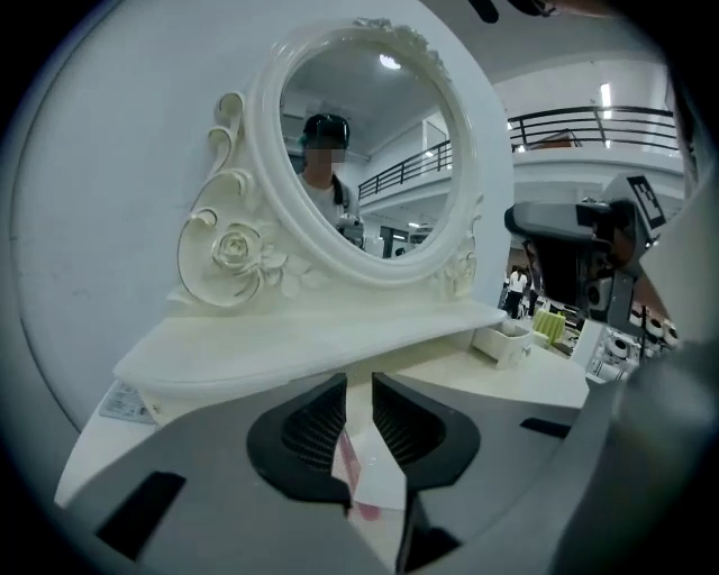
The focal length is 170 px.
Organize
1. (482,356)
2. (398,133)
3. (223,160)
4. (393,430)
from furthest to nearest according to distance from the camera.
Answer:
(398,133), (482,356), (223,160), (393,430)

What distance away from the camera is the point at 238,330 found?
0.588 ft

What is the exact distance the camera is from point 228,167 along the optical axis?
6.12 inches

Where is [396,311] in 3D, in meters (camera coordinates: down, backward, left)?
(0.045, -0.330, -0.074)

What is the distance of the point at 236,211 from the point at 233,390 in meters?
0.203

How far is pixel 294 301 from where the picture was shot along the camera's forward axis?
249 millimetres

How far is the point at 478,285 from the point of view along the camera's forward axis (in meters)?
0.600

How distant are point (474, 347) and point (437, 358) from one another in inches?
5.01

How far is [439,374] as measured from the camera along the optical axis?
27.1 cm

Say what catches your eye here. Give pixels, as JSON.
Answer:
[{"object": "pencil", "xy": [348, 465]}]

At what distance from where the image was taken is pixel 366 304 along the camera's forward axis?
0.310 metres

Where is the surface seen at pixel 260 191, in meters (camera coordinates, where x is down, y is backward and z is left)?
(-0.124, -0.181, 0.126)

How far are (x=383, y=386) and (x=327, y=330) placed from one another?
0.466ft

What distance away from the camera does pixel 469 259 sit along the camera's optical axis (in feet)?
1.435

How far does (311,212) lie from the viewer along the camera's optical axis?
21.5cm

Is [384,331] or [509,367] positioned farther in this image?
[509,367]

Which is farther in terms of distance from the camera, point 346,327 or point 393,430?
point 346,327

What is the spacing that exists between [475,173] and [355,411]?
614 millimetres
